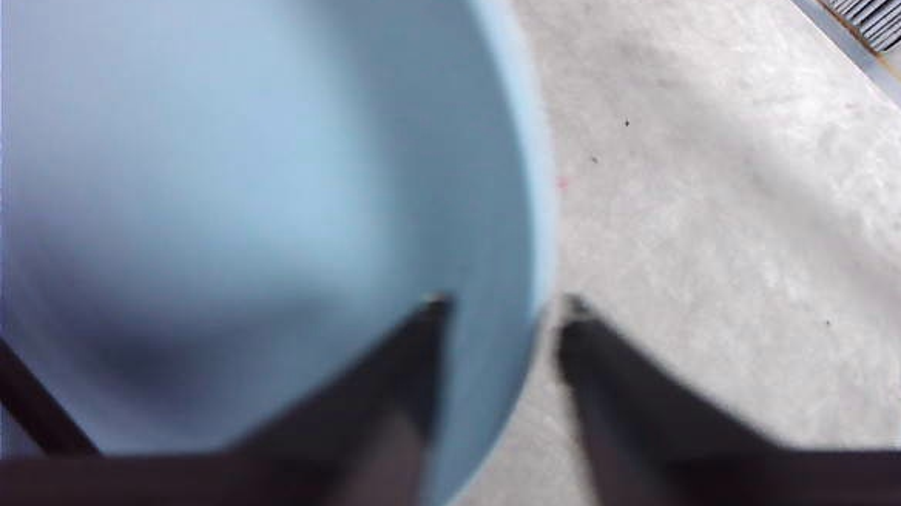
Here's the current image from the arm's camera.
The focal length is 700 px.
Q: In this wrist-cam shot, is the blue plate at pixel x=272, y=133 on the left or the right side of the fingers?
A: left
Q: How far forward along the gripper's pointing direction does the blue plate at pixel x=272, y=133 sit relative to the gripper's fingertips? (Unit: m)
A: 0.061 m
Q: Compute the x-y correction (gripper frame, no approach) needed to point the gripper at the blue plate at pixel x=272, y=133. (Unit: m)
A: left by 0.058 m and up by 0.021 m
